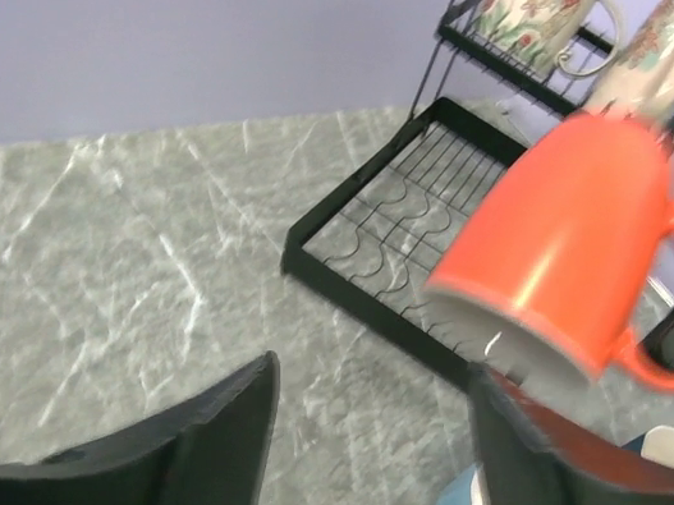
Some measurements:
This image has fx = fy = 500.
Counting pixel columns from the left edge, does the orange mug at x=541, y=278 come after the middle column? yes
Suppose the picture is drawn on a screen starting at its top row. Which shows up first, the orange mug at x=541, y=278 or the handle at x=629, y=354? the orange mug
